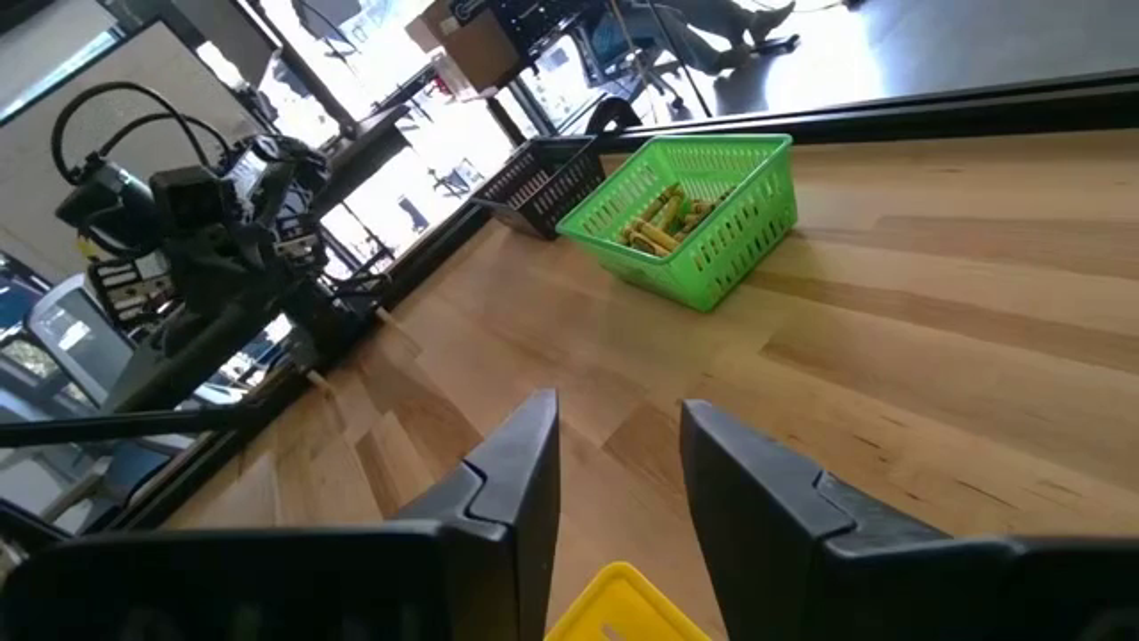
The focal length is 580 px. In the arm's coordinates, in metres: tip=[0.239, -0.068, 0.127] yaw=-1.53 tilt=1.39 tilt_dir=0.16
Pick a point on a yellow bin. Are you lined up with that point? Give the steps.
Yellow bin: at (623, 611)
Going straight down, the gripper lands: below the image
Error right in the image: about -0.055 m
Error up in the image: about 0.022 m
Image right, in the arm's axes = (cos(yaw), sin(yaw)) = (cos(-1.53), sin(-1.53)) = (0.041, -0.999)
Image up, in the arm's axes = (-sin(yaw), cos(yaw)) = (0.999, 0.041)
Move = error right * image right + error up * image up = -0.055 * (0.041, -0.999) + 0.022 * (0.999, 0.041) = (0.020, 0.056) m
New position = tip + move = (0.239, -0.068) + (0.020, 0.056) = (0.259, -0.012) m
Length of the move = sqrt(0.020^2 + 0.056^2) = 0.059 m
Lined up (within 0.02 m)? 0.059 >= 0.02, so no
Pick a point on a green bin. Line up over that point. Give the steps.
Green bin: at (718, 162)
Going straight down, the gripper lands: below the image
Error right in the image: about 0.041 m
Error up in the image: about 0.320 m
Image right, in the arm's axes = (cos(yaw), sin(yaw)) = (cos(-1.53), sin(-1.53)) = (0.041, -0.999)
Image up, in the arm's axes = (-sin(yaw), cos(yaw)) = (0.999, 0.041)
Move = error right * image right + error up * image up = 0.041 * (0.041, -0.999) + 0.320 * (0.999, 0.041) = (0.321, -0.028) m
New position = tip + move = (0.239, -0.068) + (0.321, -0.028) = (0.560, -0.096) m
Length of the move = sqrt(0.321^2 + (-0.028)^2) = 0.322 m
Already lined up (within 0.02 m)? 0.322 >= 0.02, so no
